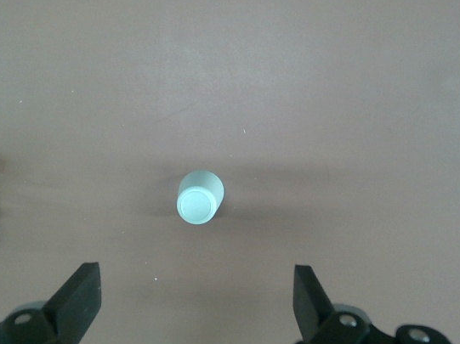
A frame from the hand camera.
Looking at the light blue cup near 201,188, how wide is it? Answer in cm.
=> Around 6.5 cm, I'd say.
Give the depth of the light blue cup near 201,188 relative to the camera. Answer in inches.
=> The depth is 18.1 in.
